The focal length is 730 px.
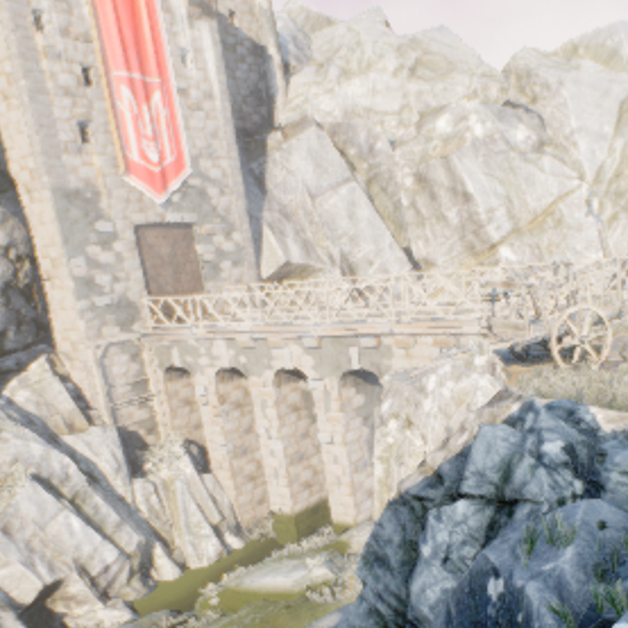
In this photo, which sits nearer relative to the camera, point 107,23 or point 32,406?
point 32,406

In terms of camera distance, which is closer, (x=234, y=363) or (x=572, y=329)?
(x=572, y=329)

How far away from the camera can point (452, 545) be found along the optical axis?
8189 mm

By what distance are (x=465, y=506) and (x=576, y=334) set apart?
4992 mm

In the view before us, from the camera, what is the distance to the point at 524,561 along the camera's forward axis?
16.3 feet

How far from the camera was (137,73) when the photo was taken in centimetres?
3075

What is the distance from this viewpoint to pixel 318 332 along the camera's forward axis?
78.1ft

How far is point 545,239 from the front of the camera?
3693 centimetres

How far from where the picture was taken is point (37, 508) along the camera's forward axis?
23.7 metres

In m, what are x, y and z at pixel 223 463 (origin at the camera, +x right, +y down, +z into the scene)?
(-3.43, 5.96, 28.52)

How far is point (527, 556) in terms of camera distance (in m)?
5.05

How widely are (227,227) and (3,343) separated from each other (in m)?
10.7

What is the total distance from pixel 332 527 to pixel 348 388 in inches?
256

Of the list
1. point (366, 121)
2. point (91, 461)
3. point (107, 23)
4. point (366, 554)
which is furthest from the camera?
point (366, 121)

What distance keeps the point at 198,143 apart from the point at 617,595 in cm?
3083

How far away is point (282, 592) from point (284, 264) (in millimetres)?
18524

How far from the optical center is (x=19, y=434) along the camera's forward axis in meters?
24.9

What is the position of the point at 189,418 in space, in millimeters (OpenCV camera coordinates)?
(-5004, 4500, 30818)

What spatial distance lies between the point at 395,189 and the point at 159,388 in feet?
56.9

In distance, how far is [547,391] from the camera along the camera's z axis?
1068 centimetres

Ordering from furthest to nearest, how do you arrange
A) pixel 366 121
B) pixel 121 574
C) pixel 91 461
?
pixel 366 121 > pixel 91 461 > pixel 121 574

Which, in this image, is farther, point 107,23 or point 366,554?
point 107,23

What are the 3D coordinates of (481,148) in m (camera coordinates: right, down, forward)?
(8.85, -8.22, 38.81)
